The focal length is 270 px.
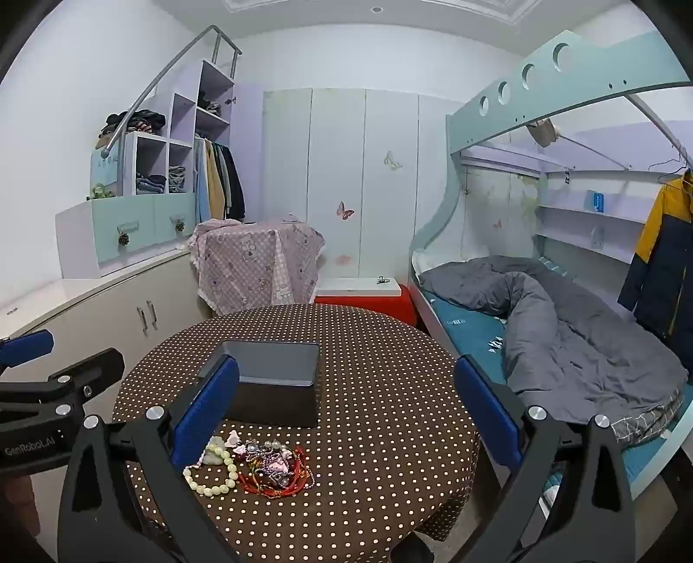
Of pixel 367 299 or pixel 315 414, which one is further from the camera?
pixel 367 299

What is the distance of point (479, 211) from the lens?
5.962 ft

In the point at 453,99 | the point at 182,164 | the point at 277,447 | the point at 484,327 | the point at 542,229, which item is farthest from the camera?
the point at 542,229

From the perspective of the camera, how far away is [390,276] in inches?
78.44

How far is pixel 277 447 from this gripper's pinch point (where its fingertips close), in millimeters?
188

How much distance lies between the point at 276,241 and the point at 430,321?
2.975 feet

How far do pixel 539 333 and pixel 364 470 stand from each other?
2.600 ft

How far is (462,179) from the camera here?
1.750 metres

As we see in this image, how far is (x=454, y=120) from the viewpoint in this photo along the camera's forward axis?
1.477 metres

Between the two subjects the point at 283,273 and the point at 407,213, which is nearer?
the point at 283,273

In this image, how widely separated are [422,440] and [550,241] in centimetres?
221.5

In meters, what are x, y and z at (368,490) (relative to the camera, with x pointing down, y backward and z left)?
(0.200, -0.199, -0.022)

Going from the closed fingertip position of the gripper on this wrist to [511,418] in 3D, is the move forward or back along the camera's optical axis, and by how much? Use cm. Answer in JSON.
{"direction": "back", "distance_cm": 6.7}

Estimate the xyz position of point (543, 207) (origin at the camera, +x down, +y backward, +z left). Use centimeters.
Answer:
(-61.9, -170.4, -163.8)

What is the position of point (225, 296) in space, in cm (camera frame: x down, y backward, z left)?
(7.4, -127.9, 61.8)

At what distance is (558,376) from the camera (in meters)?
0.546

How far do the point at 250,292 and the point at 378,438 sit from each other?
3.687 ft

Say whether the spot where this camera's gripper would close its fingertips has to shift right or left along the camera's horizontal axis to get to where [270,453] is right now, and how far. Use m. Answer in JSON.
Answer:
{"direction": "left", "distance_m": 0.079}

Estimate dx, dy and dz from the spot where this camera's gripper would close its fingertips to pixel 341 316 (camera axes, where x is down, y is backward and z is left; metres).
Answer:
(0.039, -0.456, 0.008)

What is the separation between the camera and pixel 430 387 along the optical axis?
35.4 cm

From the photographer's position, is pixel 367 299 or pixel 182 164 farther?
pixel 367 299

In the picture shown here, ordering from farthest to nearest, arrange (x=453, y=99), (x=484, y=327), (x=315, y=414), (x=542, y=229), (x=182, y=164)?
(x=542, y=229) → (x=453, y=99) → (x=182, y=164) → (x=484, y=327) → (x=315, y=414)

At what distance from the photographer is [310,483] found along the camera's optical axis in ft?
0.680

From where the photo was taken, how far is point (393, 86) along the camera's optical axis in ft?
5.143

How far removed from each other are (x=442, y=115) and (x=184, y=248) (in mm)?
1916

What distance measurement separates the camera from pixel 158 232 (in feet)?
3.312

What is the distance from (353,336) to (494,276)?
4.002 feet
